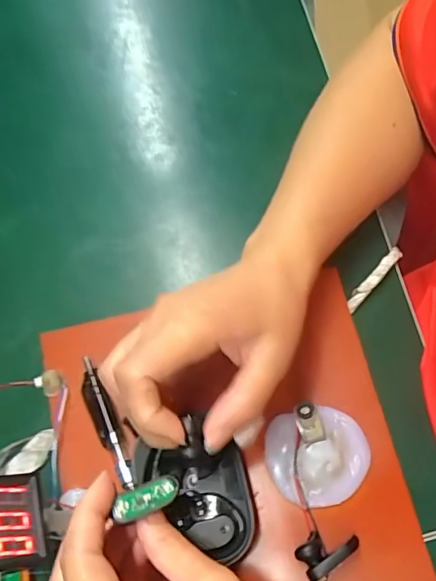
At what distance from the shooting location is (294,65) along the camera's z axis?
1.496 feet

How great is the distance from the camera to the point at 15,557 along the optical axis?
244 millimetres

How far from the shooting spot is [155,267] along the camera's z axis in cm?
38.7

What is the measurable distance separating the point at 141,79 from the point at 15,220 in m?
0.151

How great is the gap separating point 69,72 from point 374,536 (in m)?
0.418

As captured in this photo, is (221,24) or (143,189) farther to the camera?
(221,24)

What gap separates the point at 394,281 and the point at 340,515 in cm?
16.8

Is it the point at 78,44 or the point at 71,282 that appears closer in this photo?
the point at 71,282

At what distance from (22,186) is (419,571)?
1.270 feet

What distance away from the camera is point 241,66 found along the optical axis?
0.468 metres

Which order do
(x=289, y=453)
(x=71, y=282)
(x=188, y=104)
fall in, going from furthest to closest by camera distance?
(x=188, y=104) → (x=71, y=282) → (x=289, y=453)

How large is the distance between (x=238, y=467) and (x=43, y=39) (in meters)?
0.377

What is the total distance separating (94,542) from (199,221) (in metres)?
0.254

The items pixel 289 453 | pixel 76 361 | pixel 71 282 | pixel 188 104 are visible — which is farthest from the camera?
pixel 188 104

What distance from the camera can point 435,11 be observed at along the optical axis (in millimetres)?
323

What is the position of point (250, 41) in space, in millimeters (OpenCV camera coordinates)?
(34, -195, 478)

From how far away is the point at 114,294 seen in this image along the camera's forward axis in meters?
0.379

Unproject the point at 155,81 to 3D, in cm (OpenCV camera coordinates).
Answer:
(-4.3, -15.5, 46.6)

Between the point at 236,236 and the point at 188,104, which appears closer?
the point at 236,236

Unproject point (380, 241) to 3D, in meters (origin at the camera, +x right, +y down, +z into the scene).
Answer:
(0.118, -0.033, 0.365)

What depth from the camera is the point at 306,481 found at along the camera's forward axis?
27.7 cm

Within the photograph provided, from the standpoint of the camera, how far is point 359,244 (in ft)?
1.184

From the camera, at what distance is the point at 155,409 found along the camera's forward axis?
0.232 metres
